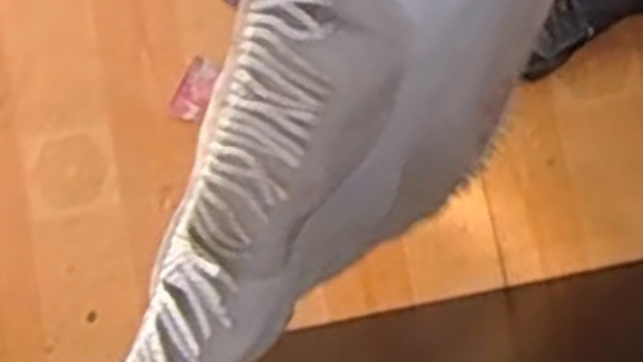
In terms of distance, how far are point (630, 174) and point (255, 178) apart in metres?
0.817

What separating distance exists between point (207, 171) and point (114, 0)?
2.728 ft

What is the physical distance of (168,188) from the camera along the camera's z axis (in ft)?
4.392

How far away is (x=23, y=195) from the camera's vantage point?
1357 millimetres

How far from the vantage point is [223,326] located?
59.8 centimetres

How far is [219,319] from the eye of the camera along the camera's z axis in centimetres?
59.4

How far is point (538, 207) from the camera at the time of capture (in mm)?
1288

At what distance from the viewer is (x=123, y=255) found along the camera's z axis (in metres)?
1.334

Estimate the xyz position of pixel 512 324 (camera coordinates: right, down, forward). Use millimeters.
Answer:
(203, 152, 1241)

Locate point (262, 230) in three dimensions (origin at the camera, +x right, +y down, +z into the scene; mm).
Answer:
(-29, 24, 591)

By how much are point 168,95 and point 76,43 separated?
0.410 feet

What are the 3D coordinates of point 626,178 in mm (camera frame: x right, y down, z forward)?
(345, -2, 1301)

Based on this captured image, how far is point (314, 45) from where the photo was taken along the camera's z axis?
0.567m

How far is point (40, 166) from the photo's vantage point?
1.340 metres

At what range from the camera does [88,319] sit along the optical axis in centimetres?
132.4
